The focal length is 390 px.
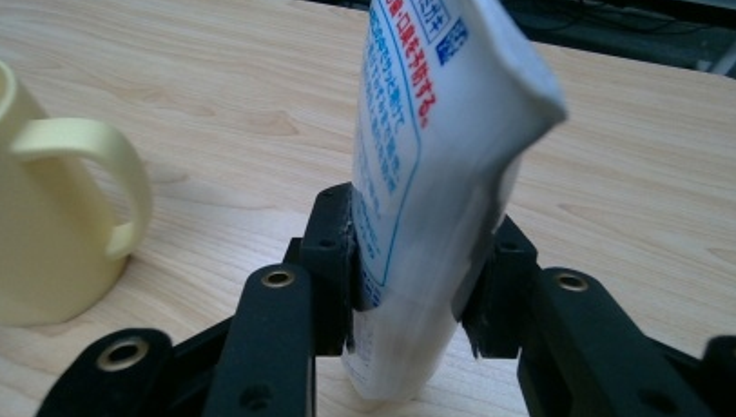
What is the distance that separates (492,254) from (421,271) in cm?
1.6

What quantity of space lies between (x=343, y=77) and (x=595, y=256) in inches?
8.50

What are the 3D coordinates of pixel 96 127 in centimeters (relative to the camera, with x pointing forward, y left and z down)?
(14.5, 10.1, -3.0)

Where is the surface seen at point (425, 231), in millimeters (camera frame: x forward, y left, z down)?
(66, -10, 4)

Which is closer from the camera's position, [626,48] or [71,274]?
[71,274]

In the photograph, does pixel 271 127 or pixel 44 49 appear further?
pixel 44 49

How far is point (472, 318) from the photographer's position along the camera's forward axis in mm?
85

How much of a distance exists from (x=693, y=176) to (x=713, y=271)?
0.068 metres

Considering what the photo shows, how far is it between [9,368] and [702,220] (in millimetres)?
358

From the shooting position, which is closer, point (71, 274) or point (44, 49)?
point (71, 274)

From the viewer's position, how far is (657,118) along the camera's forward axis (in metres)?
0.271

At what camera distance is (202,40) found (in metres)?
0.349

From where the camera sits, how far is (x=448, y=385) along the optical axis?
169 mm

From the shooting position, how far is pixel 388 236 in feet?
0.233

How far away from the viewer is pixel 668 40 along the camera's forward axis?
1.506 m

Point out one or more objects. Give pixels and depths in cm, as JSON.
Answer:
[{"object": "white squeeze tube", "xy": [430, 169], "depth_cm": 5.9}]

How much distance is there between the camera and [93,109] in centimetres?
29.3

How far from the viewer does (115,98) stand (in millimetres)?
301
